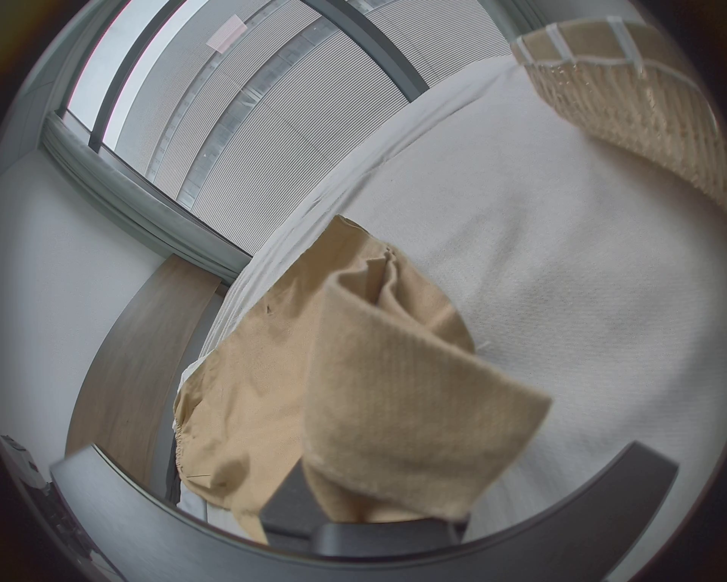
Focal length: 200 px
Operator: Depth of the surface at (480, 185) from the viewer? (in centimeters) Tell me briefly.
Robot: Estimated at 12.0cm.
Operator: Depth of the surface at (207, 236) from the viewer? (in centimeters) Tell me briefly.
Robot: Estimated at 96.1cm.
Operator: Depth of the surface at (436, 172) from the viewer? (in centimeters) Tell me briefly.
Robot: Estimated at 17.1cm.
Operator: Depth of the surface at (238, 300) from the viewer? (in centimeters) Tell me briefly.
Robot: Estimated at 61.3cm.
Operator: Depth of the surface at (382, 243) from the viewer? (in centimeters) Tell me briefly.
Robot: Estimated at 15.1cm.
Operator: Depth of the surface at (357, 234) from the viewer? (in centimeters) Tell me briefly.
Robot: Estimated at 16.5cm.
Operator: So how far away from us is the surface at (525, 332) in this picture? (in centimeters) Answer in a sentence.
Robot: It's about 6.3cm away.
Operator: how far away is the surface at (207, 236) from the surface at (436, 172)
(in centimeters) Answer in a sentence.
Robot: I get 129.2cm.
